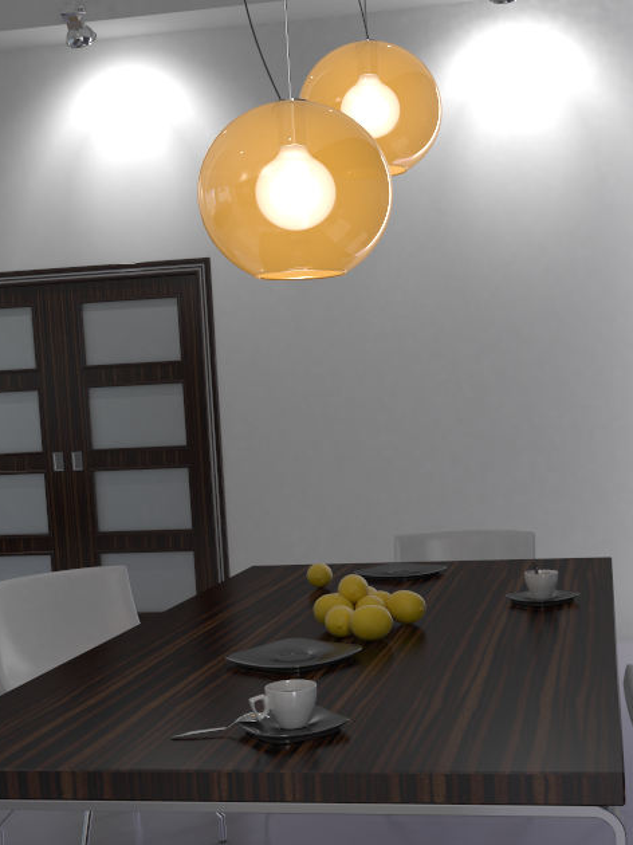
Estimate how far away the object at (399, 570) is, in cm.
343.4
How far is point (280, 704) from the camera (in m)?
1.82
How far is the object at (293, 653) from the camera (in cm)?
237.1
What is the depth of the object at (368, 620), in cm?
252.1
